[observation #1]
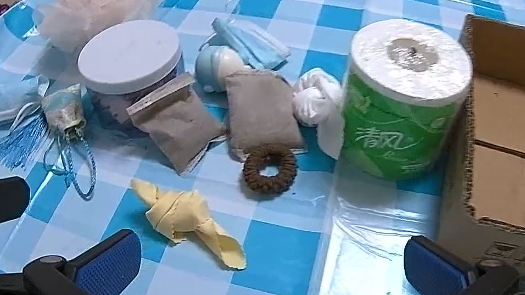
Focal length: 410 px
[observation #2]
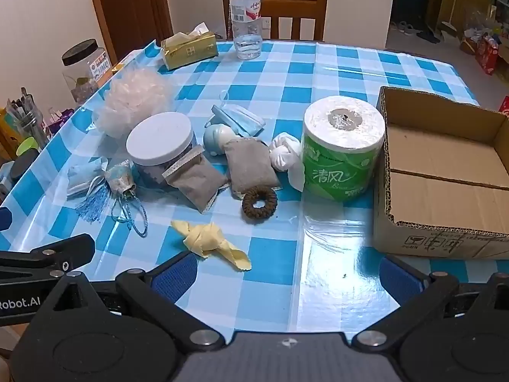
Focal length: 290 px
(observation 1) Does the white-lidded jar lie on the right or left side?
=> left
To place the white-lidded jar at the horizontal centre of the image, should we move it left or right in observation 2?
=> right
